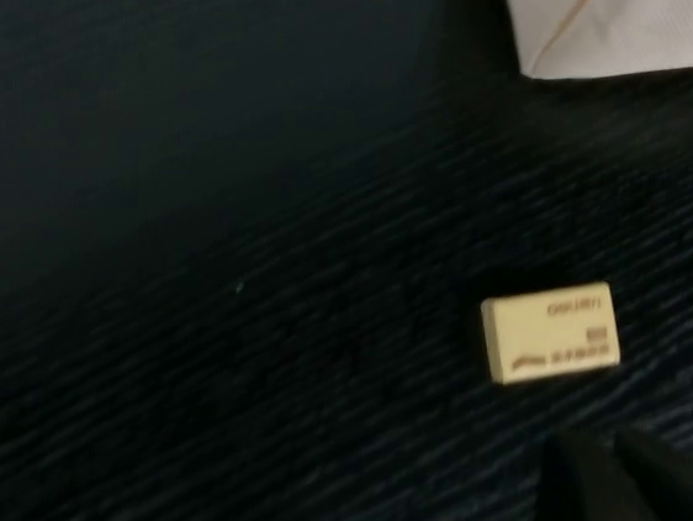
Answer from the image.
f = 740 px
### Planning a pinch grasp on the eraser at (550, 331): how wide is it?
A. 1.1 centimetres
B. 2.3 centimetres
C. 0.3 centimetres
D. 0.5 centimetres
B

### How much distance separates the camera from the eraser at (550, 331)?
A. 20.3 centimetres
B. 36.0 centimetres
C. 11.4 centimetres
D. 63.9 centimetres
A

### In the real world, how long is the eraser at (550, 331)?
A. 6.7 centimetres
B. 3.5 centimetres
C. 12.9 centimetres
B

